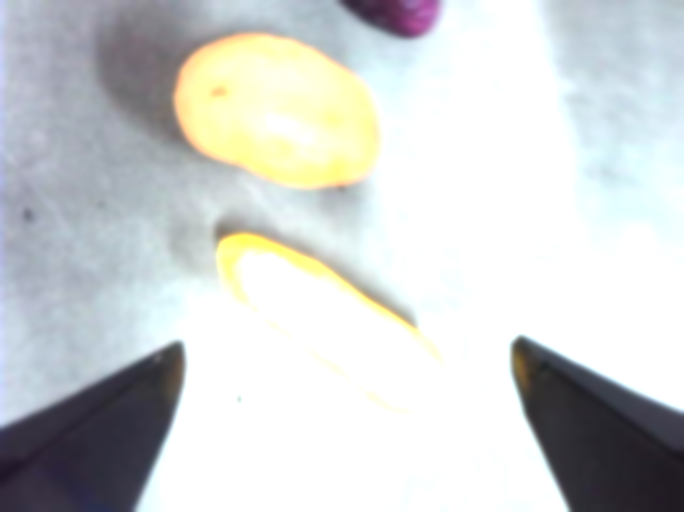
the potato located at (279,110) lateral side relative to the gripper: left
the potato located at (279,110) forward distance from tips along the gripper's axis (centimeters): 9.5
